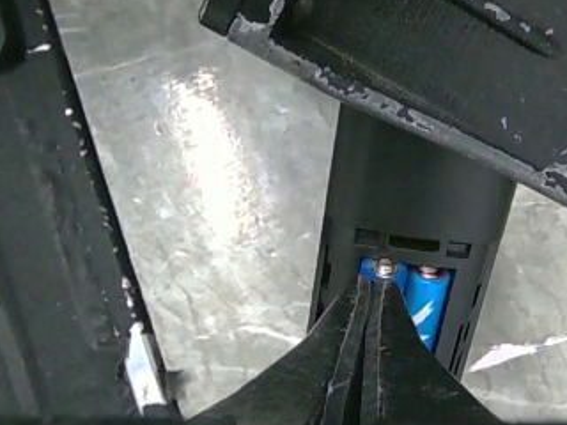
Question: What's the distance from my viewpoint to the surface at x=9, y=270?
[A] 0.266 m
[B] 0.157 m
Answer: [A] 0.266 m

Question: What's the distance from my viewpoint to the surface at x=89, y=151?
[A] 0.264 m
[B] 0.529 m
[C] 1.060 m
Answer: [A] 0.264 m

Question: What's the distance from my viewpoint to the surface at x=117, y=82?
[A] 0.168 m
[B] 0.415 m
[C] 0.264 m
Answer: [C] 0.264 m

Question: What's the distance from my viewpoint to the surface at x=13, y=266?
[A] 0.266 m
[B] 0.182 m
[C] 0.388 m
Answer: [A] 0.266 m

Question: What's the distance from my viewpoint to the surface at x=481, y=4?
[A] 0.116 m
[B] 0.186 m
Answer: [A] 0.116 m

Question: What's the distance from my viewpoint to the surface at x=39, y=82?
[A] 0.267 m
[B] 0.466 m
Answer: [A] 0.267 m

